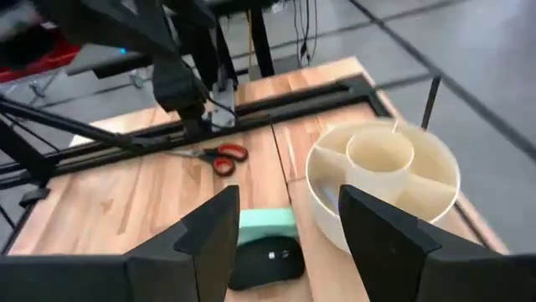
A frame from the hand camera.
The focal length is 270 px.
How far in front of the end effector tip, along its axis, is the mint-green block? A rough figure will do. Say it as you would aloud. two hundred twenty millimetres
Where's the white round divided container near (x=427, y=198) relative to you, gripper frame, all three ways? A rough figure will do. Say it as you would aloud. right one hundred forty-nine millimetres, then down eighty-one millimetres, then forward one hundred thirty-eight millimetres
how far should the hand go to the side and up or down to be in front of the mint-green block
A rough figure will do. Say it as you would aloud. left twelve millimetres, then down one hundred sixty-seven millimetres
